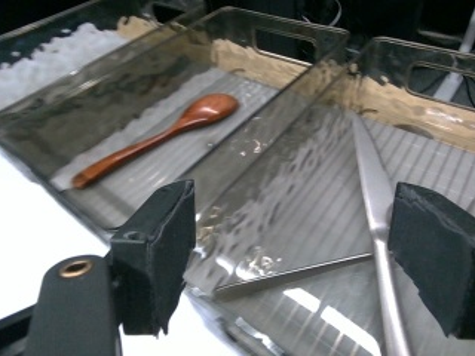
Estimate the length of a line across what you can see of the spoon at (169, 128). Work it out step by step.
True size ≈ 16.7 cm
Edges: (76, 175), (232, 98)
Size in the image = √((232 − 76)² + (175 − 98)²) = 174 px
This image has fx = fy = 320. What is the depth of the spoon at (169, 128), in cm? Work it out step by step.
Depth = focal length × true size / size in the image = 320 × 16.7 / 174 = 30.7 cm
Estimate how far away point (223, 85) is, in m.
0.39
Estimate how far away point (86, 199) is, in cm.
28.2
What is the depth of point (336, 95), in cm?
25.5
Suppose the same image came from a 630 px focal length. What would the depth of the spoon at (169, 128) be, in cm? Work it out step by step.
Depth = focal length × true size / size in the image = 630 × 16.7 / 174 = 60.5 cm
